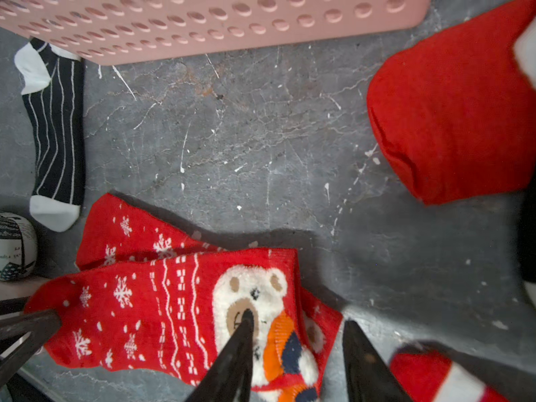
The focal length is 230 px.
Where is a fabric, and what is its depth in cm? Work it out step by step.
Position in the image: (461, 116)
Opposite edges: (451, 27), (480, 194)
Size in the image = √((480 - 451)² + (194 - 27)²) = 169 px
Physical size ≈ 8.1 cm
Depth = focal length × physical size / size in the image = 230 × 8.1 / 169 = 11.0 cm
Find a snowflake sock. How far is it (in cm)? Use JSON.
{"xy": [432, 378], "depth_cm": 11.5}
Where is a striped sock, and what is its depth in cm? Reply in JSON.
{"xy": [50, 67], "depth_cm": 23.0}
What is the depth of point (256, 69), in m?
0.158
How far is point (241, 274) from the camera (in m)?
0.137
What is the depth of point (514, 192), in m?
0.111
